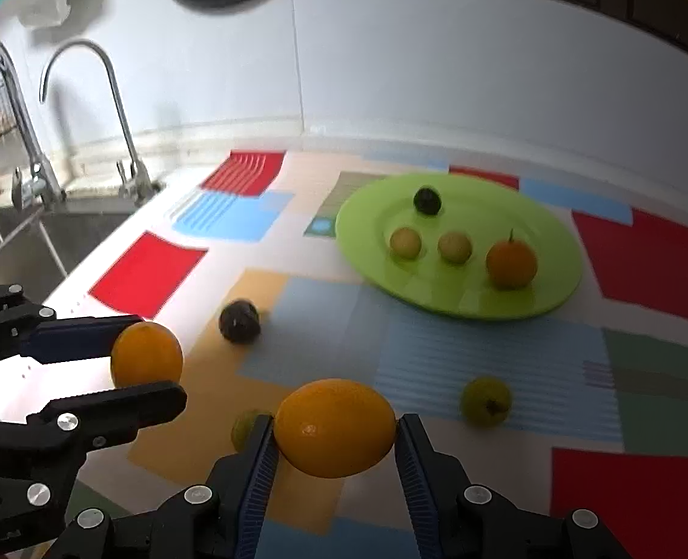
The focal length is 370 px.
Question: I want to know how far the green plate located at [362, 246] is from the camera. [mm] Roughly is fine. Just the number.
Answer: 298

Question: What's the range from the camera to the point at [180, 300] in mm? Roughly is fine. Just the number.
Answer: 280

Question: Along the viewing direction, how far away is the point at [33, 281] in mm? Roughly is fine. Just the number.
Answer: 529

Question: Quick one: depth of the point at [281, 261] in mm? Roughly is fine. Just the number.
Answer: 312

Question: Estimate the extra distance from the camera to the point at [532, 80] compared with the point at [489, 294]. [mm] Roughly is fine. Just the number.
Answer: 77

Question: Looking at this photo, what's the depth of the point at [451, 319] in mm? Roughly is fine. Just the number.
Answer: 252

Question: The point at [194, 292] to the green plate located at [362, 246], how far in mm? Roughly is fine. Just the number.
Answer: 141

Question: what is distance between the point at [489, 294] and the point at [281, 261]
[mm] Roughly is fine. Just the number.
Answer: 169

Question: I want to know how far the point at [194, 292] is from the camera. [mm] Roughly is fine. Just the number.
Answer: 285

